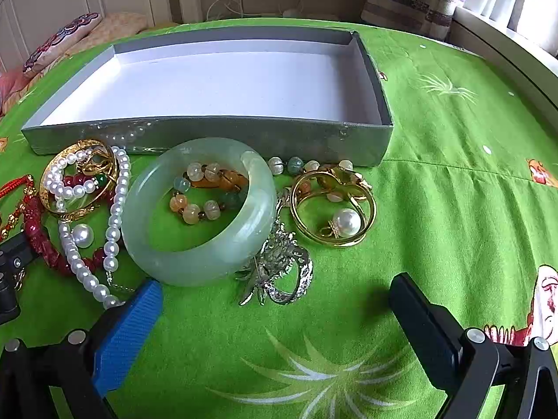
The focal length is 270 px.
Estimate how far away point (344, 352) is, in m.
0.098
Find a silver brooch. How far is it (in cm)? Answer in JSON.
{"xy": [281, 252], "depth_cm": 11.2}
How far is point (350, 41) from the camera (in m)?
0.238
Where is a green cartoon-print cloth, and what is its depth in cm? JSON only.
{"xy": [310, 390], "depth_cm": 8.9}
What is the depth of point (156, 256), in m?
0.103
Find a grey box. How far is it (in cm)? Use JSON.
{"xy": [286, 91], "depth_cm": 20.6}
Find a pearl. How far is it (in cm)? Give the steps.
Pixel: (346, 222)
Edge pixels: (331, 222), (361, 222)
Apparent size = 361 − 331 = 30 px
Actual size ≈ 1.5 cm
Depth = focal length × actual size / apparent size = 270 × 1.5 / 30 = 13.5 cm
